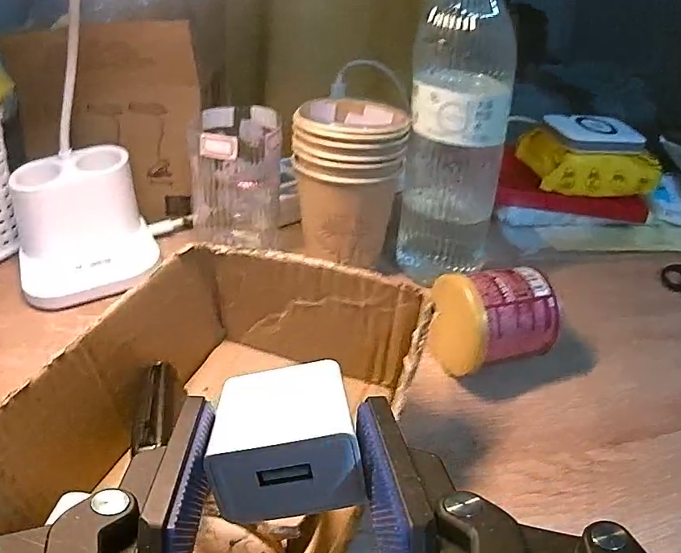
<question>I'd like the distance from the camera to the point at (x=478, y=325).</question>
<answer>25 cm.</answer>
<question>I'd like the distance from the camera to the point at (x=322, y=380).</question>
<answer>12 cm.</answer>
<question>Now determine: the point at (x=157, y=72) or the point at (x=301, y=249), which is farther from the camera?</question>
<answer>The point at (x=301, y=249).</answer>
<question>Please compute the straight-line distance between the point at (x=156, y=154) and the point at (x=322, y=380).</question>
<answer>29 cm.</answer>
<question>what depth is the point at (x=159, y=66) at</question>
<answer>31 cm.</answer>
<question>Guess how far the point at (x=156, y=154) is from the lens.</question>
<answer>35 cm.</answer>
